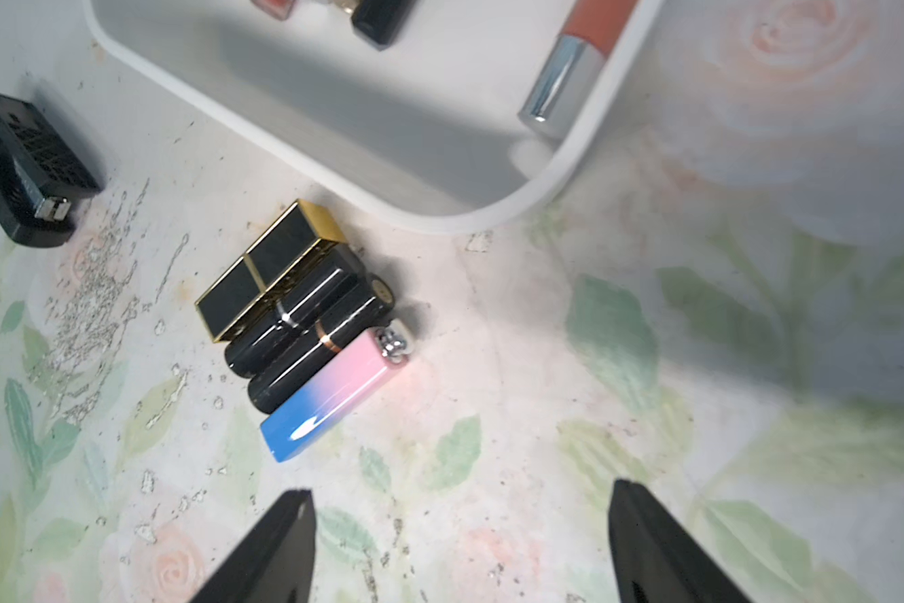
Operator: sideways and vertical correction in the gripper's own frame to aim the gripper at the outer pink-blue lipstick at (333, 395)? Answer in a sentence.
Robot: To center the outer pink-blue lipstick at (333, 395) on the tool axis, the gripper moves 5 centimeters to the left and 6 centimeters down.
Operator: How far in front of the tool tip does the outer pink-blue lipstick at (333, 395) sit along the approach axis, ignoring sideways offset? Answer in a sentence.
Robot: The fingertips would draw level with the outer pink-blue lipstick at (333, 395) after a forward move of 9 centimeters.
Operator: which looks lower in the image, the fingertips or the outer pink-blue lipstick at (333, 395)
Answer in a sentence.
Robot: In the image, the fingertips appear lower than the outer pink-blue lipstick at (333, 395).
